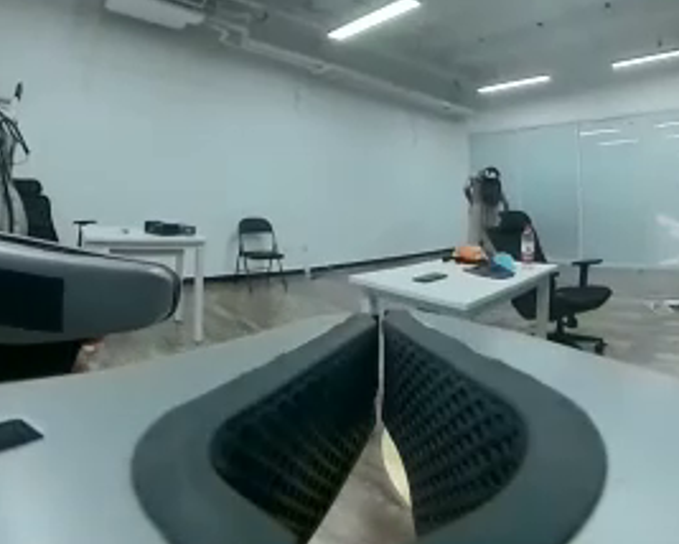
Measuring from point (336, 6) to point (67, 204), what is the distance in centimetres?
402.5

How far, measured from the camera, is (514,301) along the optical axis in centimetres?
263.9

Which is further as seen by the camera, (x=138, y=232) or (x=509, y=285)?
(x=138, y=232)

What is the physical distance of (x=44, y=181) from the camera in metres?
3.367

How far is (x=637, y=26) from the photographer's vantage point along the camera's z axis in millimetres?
3912

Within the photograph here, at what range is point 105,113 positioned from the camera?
3.542 metres

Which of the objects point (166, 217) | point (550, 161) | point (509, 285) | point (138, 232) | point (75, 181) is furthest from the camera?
point (550, 161)

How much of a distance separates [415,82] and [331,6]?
221.3cm

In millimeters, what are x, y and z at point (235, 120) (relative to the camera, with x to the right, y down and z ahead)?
(-1311, -1755, 4384)

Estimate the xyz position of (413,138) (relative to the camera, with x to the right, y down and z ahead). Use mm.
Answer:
(1250, -2214, 6194)

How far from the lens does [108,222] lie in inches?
150.78

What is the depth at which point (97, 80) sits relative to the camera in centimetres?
339.5

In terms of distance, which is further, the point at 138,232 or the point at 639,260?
the point at 639,260

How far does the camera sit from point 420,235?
6644 mm

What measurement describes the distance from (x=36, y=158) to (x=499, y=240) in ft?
14.129

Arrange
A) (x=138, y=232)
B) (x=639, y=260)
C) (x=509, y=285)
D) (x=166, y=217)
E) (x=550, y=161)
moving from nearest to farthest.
(x=509, y=285) < (x=138, y=232) < (x=166, y=217) < (x=639, y=260) < (x=550, y=161)

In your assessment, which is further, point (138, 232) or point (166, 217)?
point (166, 217)

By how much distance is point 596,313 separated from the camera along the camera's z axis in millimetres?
3294

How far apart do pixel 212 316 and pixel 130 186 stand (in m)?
1.678

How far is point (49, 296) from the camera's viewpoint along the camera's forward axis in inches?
4.99

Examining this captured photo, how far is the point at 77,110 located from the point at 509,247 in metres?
4.276

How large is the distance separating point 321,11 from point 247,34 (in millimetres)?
1379

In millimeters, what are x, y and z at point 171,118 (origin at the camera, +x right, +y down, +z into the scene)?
(-1936, -1598, 3955)
